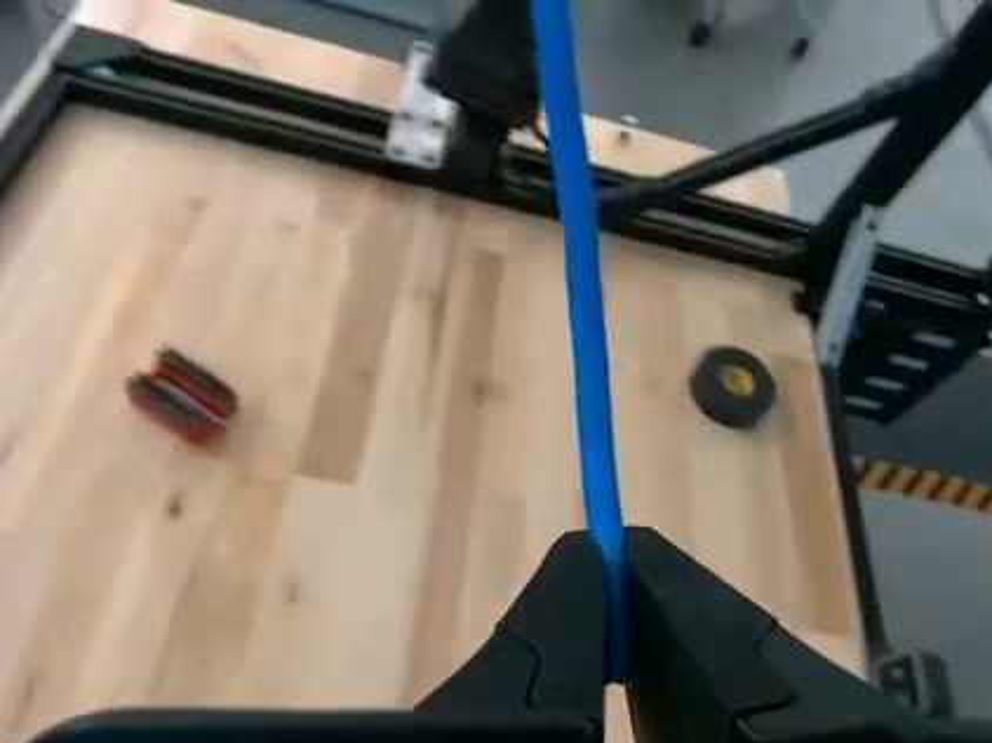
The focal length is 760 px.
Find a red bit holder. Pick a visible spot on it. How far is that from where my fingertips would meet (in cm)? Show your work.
Where the fingertips would meet: at (601, 562), depth ~ 11.0 cm
Red bit holder: at (189, 400), depth ~ 53.3 cm
Forward = object depth - fingertip depth = 53.3 - 11.0 = 42.3 cm
Right of the fingertips ~ -25.0 cm
Down from the fingertips ~ -3.9 cm
Distance = sqrt(forward**2 + right**2 + down**2) = sqrt(42.3**2 + (-25.0)**2 + (-3.9)**2) = 49.3 cm
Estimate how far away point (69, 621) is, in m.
0.462
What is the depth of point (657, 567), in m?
0.089
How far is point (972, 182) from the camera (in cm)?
245.5
